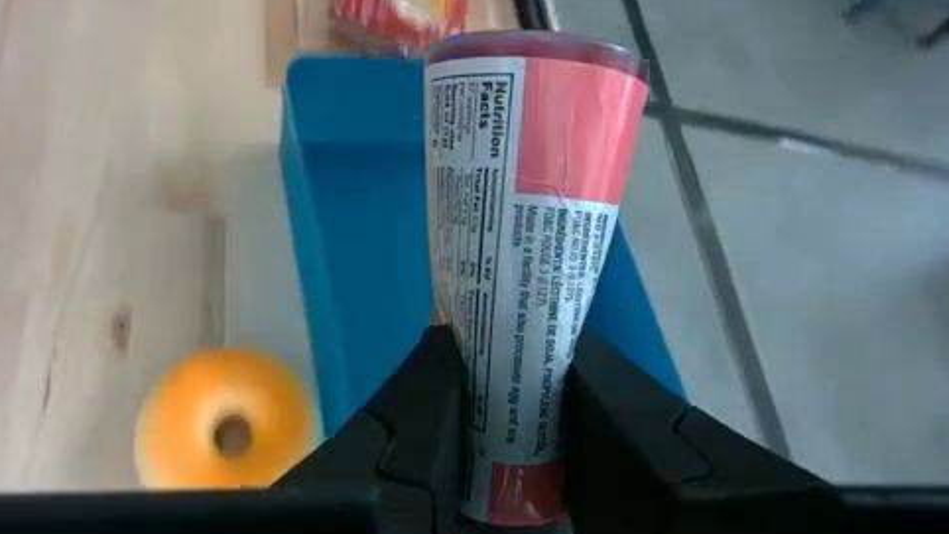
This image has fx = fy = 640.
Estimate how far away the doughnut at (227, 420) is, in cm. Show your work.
Actual size ≈ 7.8 cm
Edge pixels: (138, 418), (317, 418)
Apparent size = 317 - 138 = 179 px
Depth = focal length × actual size / apparent size = 640 × 7.8 / 179 = 27.9 cm
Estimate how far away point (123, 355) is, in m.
0.308
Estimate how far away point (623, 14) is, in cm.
221.2
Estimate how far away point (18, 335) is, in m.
0.294
